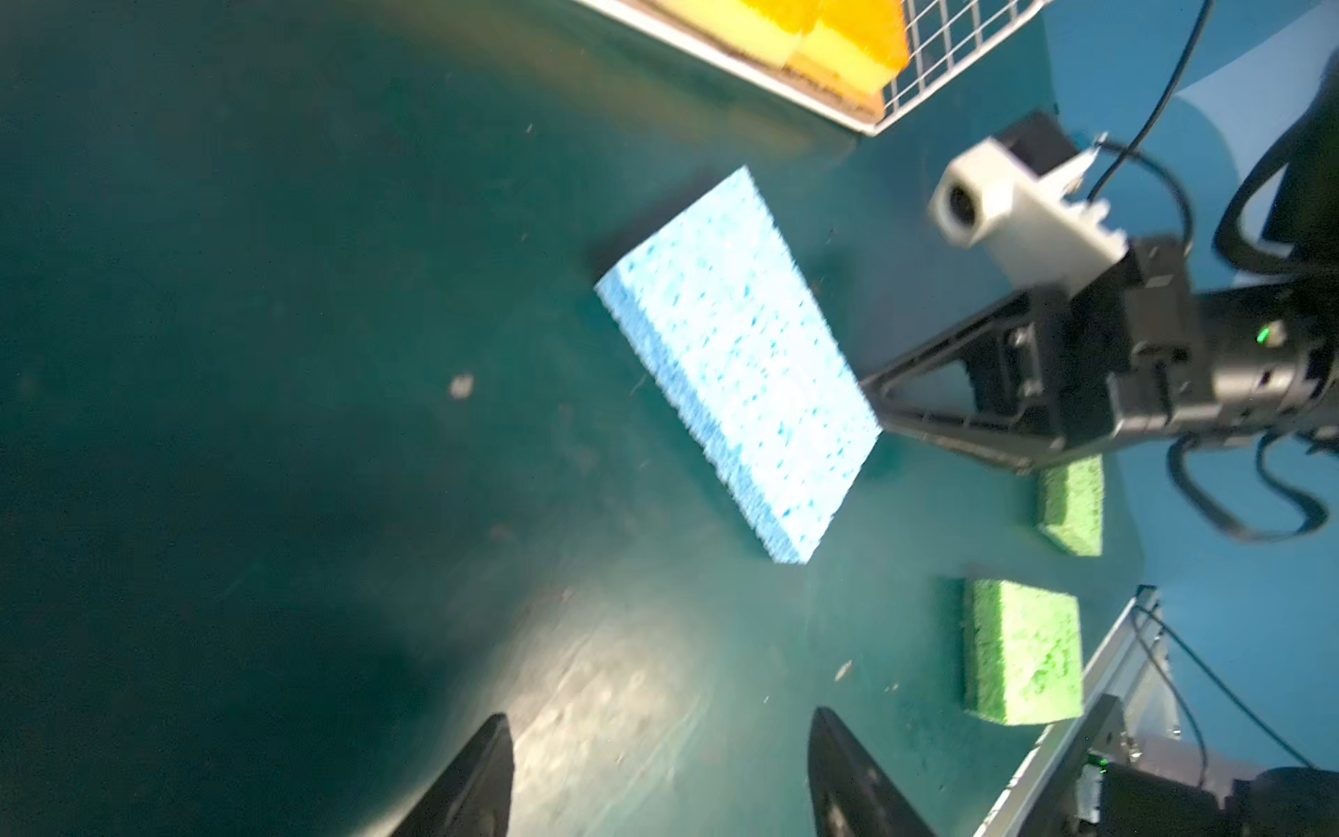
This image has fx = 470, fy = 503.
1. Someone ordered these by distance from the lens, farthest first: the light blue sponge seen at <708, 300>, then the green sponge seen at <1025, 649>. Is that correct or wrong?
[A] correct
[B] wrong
B
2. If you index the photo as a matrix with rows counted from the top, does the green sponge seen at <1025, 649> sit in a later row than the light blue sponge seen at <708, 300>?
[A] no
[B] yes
B
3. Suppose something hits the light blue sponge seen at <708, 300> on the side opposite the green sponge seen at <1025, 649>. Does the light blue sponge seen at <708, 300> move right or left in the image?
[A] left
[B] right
B
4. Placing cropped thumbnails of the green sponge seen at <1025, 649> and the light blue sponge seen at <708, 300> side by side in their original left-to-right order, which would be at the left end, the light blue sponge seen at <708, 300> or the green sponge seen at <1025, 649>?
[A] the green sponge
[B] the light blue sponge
B
